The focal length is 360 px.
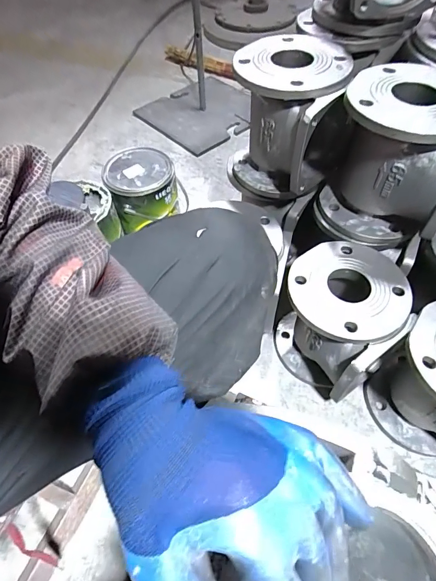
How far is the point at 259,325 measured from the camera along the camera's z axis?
1.045 feet

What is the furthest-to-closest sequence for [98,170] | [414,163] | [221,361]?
[98,170] > [414,163] > [221,361]

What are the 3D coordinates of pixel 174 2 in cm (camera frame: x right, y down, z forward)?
(-16.2, -107.2, 134.6)

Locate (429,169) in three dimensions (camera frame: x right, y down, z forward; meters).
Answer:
(0.277, -0.159, 0.472)

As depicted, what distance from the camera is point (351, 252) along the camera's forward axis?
23.02 inches

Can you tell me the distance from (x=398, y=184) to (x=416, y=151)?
0.052m

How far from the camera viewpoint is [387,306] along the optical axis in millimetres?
525

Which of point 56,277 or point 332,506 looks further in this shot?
point 56,277

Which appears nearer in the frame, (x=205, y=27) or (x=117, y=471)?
(x=117, y=471)

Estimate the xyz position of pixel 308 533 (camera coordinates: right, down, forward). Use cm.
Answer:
(4.1, 11.1, 16.5)

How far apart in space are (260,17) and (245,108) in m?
0.570

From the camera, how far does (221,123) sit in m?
1.108

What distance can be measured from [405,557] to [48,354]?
28.7 centimetres

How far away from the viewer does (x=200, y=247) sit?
296 millimetres

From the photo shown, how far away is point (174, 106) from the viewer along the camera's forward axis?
1.186 m

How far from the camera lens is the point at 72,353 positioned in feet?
0.602

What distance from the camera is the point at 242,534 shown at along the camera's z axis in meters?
0.152

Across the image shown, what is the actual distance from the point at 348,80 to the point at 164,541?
0.588 metres

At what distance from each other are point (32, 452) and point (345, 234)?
20.61 inches

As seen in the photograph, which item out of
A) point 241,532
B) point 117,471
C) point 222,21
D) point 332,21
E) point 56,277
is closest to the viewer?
point 241,532

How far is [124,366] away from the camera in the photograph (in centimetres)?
19.6

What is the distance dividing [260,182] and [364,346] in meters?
0.343

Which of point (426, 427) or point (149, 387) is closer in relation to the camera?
point (149, 387)
